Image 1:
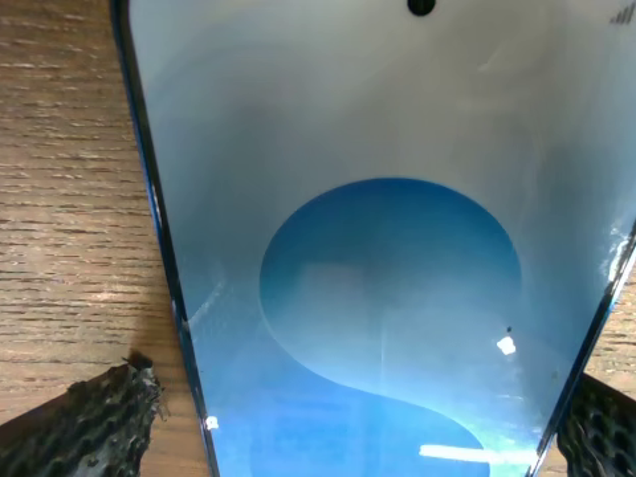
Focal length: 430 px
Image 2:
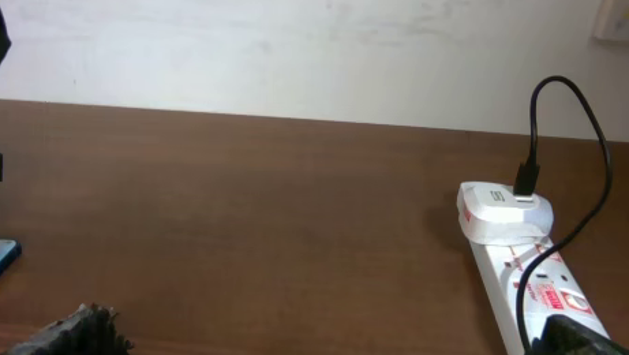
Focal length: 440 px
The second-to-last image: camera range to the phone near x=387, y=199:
2.5 inches.
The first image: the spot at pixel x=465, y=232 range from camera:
2.6 inches.
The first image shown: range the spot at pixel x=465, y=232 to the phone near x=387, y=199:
0.5 inches.
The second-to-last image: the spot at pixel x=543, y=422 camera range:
3.3 inches.
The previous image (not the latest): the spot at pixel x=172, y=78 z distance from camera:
2.3 inches.
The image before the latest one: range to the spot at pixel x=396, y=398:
3.4 inches.
